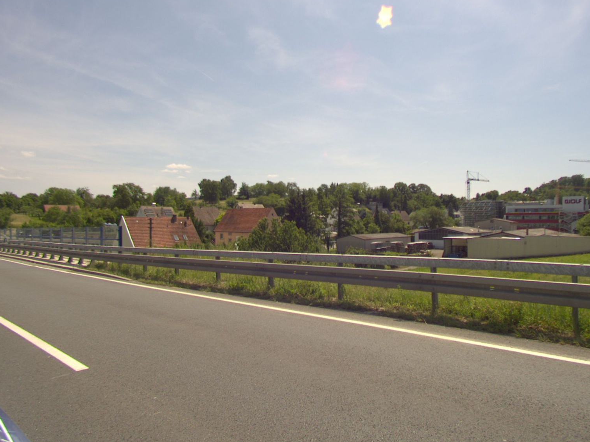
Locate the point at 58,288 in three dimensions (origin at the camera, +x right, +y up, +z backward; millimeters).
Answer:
(-6499, -1800, -10922)

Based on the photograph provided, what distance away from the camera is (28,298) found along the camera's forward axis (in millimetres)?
9169

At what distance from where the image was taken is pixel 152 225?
247ft

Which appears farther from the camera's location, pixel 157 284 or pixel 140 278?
pixel 140 278

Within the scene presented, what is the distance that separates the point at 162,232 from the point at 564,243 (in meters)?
72.0

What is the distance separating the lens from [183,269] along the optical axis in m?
11.0

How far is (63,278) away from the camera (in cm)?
1305

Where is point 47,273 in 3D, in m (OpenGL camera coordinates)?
(-9.26, -1.92, -14.90)

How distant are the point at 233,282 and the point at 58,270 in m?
10.0

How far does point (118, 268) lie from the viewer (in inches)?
562

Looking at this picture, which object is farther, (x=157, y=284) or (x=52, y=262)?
(x=52, y=262)

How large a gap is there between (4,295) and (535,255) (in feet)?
250

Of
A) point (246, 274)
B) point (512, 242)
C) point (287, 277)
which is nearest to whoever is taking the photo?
point (287, 277)

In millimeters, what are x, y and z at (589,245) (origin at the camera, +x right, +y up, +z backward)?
(48302, -3936, -62516)

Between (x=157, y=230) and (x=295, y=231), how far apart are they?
105 feet

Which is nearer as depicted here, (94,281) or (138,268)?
(94,281)

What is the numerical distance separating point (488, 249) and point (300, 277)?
73.8 meters

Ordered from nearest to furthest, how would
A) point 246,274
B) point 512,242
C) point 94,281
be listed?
point 246,274 < point 94,281 < point 512,242

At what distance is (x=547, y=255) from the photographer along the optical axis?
65.5 metres

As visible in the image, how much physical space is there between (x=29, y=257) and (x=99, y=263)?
9144 millimetres

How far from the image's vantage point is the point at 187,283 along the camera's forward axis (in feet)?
36.4

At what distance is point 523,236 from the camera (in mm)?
75967

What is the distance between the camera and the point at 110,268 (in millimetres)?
14393
